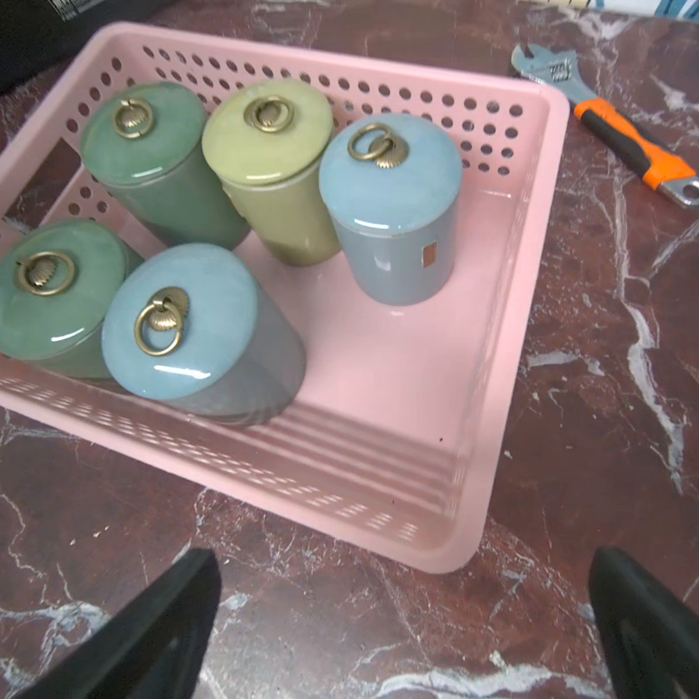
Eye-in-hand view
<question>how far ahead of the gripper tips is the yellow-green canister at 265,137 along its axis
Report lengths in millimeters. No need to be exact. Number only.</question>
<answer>184</answer>
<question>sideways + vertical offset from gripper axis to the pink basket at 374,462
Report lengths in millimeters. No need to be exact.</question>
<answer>left 19 / down 86</answer>
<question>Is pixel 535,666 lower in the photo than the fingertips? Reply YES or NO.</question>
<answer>YES</answer>
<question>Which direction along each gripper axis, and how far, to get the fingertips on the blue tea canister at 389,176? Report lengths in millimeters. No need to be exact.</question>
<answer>left 8 / up 69 / forward 159</answer>
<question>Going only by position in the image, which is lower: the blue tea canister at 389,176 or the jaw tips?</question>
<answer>the jaw tips</answer>
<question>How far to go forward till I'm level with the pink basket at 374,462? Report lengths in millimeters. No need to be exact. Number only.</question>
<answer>129</answer>
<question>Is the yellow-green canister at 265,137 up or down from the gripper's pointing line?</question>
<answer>up</answer>
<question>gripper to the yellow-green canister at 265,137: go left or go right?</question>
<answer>left</answer>
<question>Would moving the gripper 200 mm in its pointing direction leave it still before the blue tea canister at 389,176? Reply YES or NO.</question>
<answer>NO</answer>
